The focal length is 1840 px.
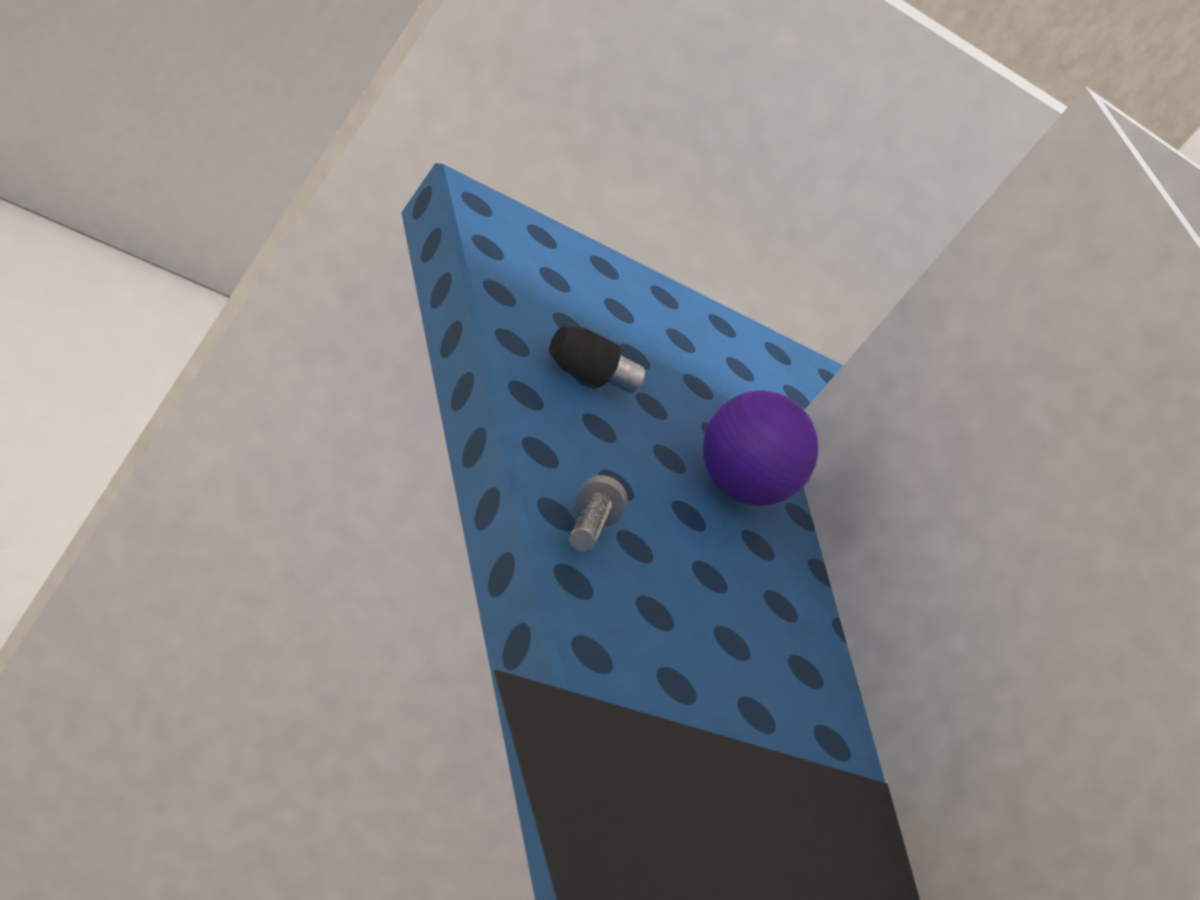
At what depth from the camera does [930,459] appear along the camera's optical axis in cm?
61.9

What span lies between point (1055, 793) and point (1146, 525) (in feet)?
0.26

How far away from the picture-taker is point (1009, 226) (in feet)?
2.11

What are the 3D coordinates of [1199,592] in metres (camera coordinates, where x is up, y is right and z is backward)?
(-0.037, 0.156, -0.480)

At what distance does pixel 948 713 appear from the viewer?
0.55 meters

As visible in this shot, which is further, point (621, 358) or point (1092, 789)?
point (621, 358)

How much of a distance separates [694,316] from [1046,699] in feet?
0.91

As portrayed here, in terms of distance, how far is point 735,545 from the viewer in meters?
0.62

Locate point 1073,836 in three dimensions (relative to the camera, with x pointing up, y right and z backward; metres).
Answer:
(-0.101, 0.123, -0.479)

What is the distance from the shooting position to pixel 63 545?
1.39 meters

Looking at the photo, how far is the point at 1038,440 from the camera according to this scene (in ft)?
1.87

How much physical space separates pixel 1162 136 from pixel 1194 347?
5.24m

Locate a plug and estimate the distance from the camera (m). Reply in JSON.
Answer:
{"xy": [595, 359], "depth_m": 0.628}

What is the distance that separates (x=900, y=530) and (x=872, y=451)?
0.154ft

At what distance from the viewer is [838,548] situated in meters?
0.64

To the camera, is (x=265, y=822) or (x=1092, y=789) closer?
(x=1092, y=789)

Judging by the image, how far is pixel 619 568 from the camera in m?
0.56

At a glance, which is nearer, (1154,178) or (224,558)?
(1154,178)
